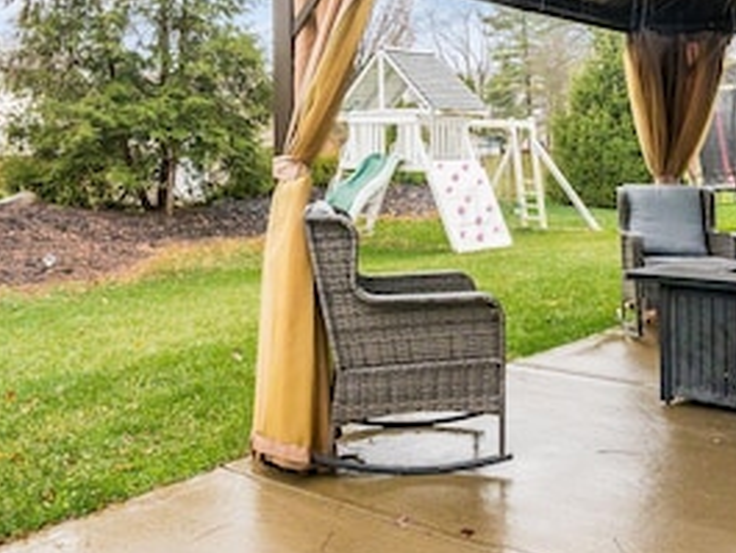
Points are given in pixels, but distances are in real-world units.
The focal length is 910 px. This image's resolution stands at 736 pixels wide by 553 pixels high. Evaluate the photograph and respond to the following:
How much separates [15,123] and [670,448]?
32.5ft

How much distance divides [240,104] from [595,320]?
669cm

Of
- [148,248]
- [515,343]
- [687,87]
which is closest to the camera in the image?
[515,343]

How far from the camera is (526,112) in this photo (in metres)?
19.7

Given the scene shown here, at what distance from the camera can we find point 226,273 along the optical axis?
9.72 metres

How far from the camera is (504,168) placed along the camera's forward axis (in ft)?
49.3

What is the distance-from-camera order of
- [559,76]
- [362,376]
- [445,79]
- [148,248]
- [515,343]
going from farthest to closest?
1. [559,76]
2. [445,79]
3. [148,248]
4. [515,343]
5. [362,376]

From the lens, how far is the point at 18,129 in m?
11.6

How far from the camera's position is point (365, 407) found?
3.80m

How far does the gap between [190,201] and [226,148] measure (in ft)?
3.68

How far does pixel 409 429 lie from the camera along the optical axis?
4.37 m

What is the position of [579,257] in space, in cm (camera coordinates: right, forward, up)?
(248, 1047, 25)

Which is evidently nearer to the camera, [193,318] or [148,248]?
[193,318]

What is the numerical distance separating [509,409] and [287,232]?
1664 millimetres

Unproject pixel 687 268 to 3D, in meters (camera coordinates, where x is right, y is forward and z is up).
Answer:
(1.72, 4.78, 0.05)

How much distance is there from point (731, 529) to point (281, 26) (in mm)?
2720

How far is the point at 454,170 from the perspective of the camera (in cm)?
1210

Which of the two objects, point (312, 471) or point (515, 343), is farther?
point (515, 343)

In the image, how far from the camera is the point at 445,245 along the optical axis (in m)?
11.8

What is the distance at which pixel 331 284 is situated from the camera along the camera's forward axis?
3720 mm

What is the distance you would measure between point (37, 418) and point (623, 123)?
1186 cm

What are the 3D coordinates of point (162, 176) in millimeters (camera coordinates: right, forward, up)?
(-2688, 12068, 1353)
